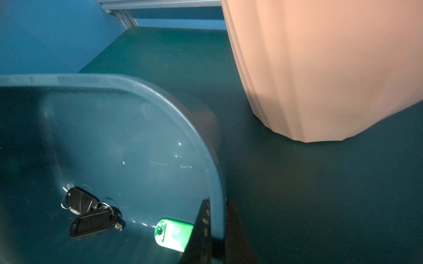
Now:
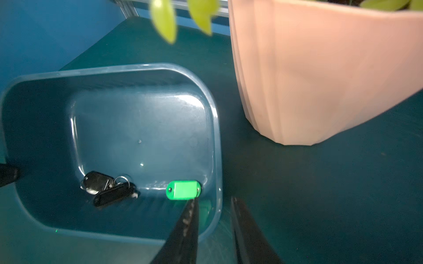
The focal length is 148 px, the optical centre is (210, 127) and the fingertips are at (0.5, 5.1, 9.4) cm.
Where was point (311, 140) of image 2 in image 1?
[342, 134]
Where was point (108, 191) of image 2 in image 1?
[90, 214]
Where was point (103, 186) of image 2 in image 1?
[86, 208]
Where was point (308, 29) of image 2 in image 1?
out of view
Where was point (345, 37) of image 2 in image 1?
out of view
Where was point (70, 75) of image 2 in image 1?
[38, 79]
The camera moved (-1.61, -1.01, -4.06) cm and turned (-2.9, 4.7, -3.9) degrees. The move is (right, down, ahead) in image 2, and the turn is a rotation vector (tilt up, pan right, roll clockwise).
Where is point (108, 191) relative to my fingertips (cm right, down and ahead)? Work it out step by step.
Match in image 1: (90, 214)
Lens distortion: small
With the camera's turn undone = (90, 214) rotated by (2.9, -4.7, 3.9) degrees = (66, 201)
Shift in x = 66 - 108 = -42 px
Pixels from centre = 66 - 210 = -144 px
Depth = (focal length × move right - pixels from centre × move ahead) / shift = (148 × (-1.61) - (-144) × (-4.06)) / (-42) = (-238.28 - 584.64) / (-42) = -822.92 / (-42) = 19.6 cm
Right of the camera ≈ -13.5 cm
Down from the camera ≈ 7.8 cm
From the fingertips = (right, down, depth) - fingertips = (-13.5, 7.8, 19.6) - (0.5, 5.1, 9.4) = (-14.0, 2.7, 10.2) cm
Between the fingers? no
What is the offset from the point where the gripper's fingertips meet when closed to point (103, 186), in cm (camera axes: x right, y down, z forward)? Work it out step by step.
Match in image 1: (86, 208)
Lens distortion: small
With the camera's turn undone = (86, 208) rotated by (2.9, -4.7, 3.9) degrees = (62, 195)
Shift in x = 62 - 103 = -41 px
Pixels from centre = 62 - 210 = -148 px
Depth = (focal length × move right - pixels from centre × move ahead) / shift = (148 × (-1.61) - (-148) × (-4.06)) / (-41) = (-238.28 - 600.88) / (-41) = -839.16 / (-41) = 20.5 cm
Right of the camera ≈ -14.8 cm
Down from the camera ≈ 7.6 cm
From the fingertips = (right, down, depth) - fingertips = (-14.8, 7.6, 20.5) - (0.5, 5.1, 9.4) = (-15.3, 2.5, 11.1) cm
Between the fingers? no
